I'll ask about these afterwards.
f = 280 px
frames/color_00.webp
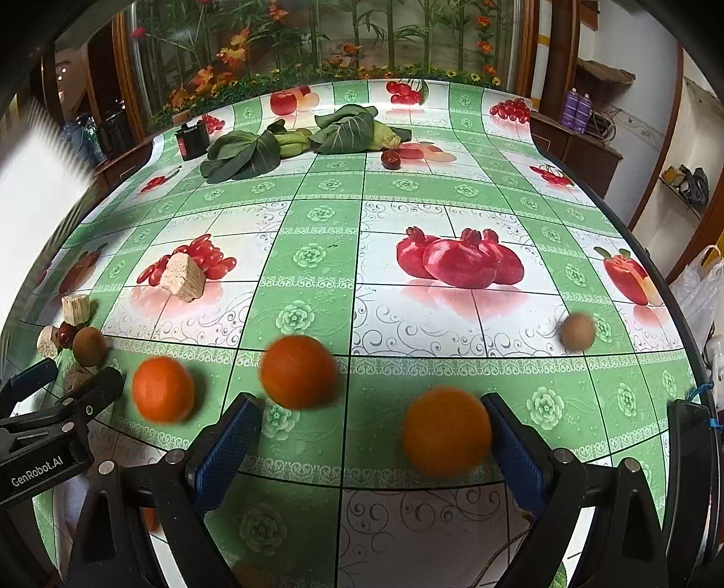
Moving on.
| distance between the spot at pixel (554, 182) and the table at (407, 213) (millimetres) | 251 |
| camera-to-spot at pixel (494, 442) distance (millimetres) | 92 |
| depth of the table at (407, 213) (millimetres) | 206 |
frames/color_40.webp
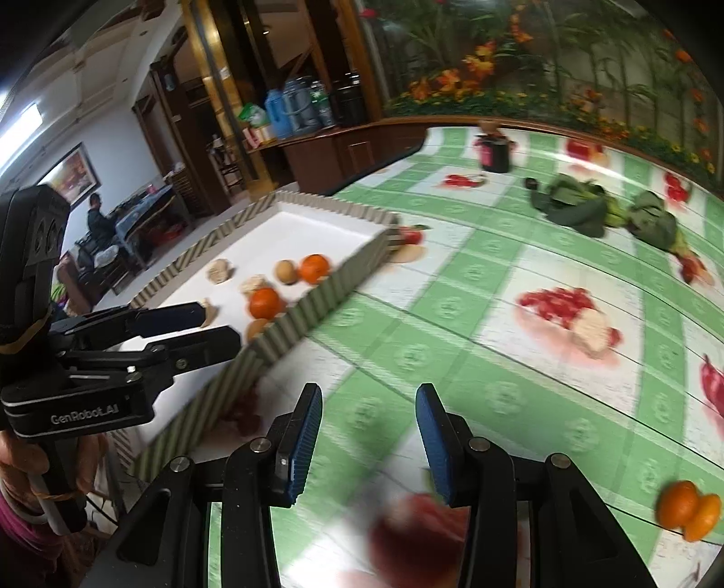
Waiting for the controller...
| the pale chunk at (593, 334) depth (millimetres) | 145 |
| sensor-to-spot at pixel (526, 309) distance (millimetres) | 193 |
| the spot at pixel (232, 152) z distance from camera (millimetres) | 1833 |
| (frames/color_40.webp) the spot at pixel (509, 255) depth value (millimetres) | 239 |
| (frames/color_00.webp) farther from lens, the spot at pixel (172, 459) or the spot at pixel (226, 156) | spot at pixel (226, 156) |
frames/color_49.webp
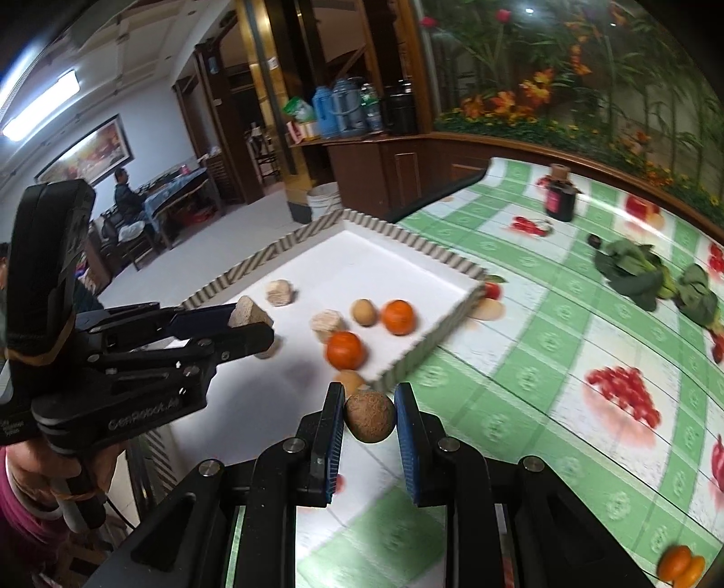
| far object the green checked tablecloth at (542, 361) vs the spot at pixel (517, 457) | green checked tablecloth at (542, 361) |
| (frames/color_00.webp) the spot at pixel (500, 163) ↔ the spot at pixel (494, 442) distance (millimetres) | 353 |
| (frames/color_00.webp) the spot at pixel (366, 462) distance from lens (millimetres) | 104 |
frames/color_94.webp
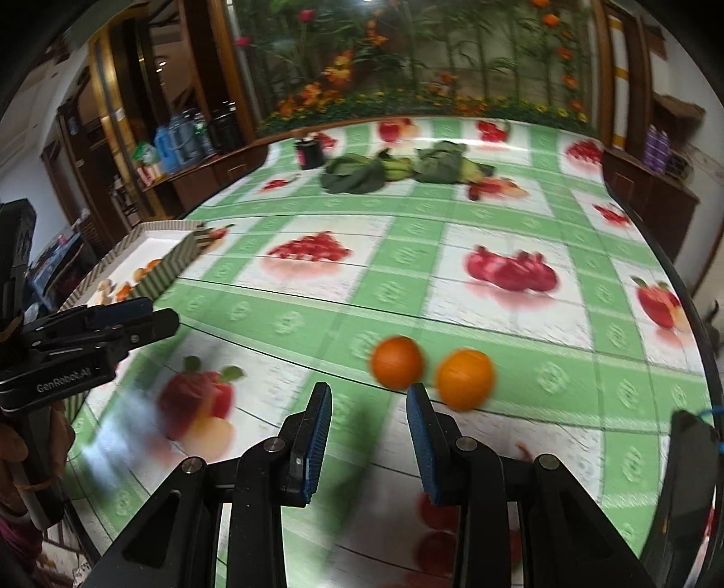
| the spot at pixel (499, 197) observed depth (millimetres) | 320 |
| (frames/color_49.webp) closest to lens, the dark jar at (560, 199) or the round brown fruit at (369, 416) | round brown fruit |
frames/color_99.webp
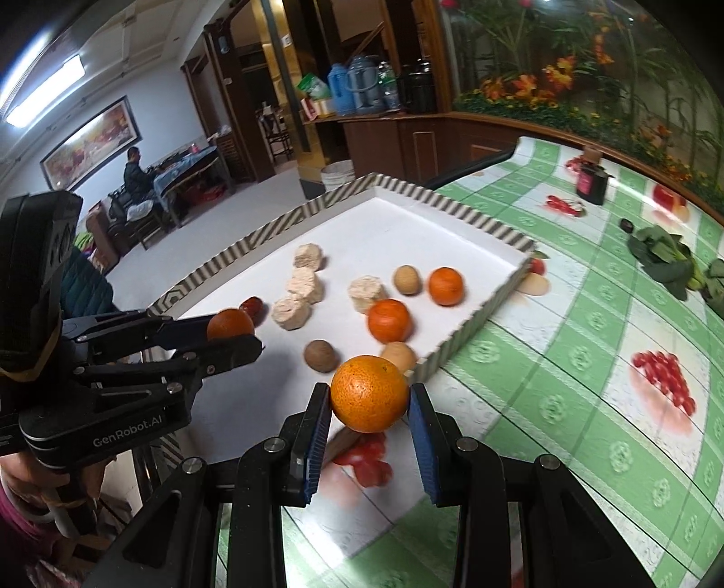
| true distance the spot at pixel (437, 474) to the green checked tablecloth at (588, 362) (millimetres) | 182 |
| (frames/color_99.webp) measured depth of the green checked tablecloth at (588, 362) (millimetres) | 164 |
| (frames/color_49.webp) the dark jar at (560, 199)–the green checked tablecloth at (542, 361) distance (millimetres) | 319 |
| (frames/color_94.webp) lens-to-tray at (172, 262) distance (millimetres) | 292 |
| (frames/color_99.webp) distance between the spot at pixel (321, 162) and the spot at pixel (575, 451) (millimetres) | 2223 |
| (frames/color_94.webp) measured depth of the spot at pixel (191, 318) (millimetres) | 243 |
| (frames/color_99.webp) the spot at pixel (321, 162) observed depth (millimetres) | 1870 |
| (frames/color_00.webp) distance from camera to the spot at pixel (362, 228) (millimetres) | 192 |
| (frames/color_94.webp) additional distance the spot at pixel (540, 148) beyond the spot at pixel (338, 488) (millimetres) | 250 |
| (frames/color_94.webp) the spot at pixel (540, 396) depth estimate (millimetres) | 143 |
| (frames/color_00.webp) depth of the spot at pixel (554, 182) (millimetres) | 273 |
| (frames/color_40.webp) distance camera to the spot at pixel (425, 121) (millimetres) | 1024 |
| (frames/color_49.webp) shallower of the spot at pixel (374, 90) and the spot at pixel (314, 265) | spot at pixel (314, 265) |
